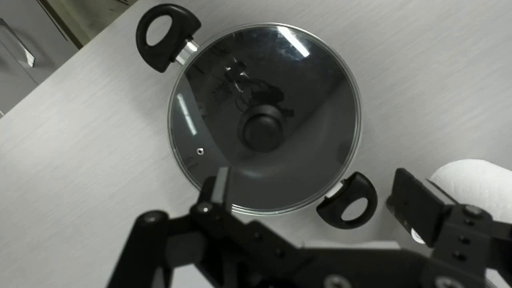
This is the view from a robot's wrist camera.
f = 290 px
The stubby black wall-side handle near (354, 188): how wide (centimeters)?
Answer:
About 6 centimeters
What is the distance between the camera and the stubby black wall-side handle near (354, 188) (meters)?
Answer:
About 0.39 meters
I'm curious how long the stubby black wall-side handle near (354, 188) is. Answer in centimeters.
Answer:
About 8 centimeters
